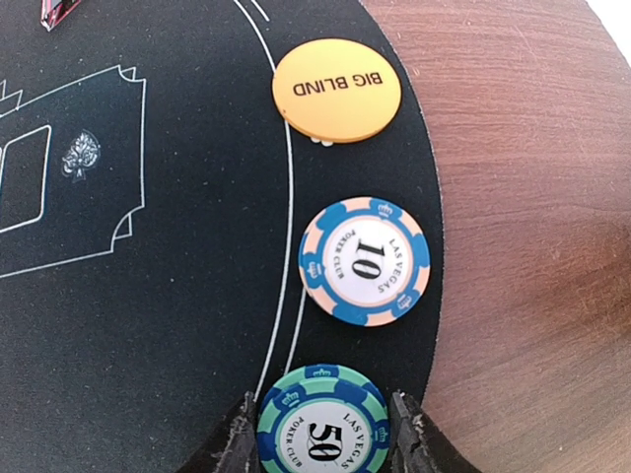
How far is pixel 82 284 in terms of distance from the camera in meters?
0.099

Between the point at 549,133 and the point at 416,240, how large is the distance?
96 mm

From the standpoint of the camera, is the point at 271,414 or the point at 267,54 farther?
the point at 267,54

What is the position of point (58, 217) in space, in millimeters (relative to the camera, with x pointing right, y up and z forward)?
(-103, 7, 103)

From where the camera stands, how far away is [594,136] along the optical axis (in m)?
0.131

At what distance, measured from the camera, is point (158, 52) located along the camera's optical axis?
122 millimetres

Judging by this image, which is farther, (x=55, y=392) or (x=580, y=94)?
(x=580, y=94)

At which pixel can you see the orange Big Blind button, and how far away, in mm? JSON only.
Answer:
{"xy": [336, 90], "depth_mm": 116}

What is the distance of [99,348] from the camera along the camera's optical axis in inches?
3.72

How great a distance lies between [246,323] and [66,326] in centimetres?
7.0

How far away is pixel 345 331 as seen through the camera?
0.102 meters

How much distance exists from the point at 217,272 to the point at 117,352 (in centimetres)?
4.7

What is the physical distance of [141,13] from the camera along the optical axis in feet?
0.419

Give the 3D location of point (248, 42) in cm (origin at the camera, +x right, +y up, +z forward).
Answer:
(-3.0, 8.1, 12.4)

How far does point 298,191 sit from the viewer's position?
0.111 m

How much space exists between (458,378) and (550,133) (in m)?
0.119

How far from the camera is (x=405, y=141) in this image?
0.118 meters

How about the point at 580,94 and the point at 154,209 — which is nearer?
the point at 154,209
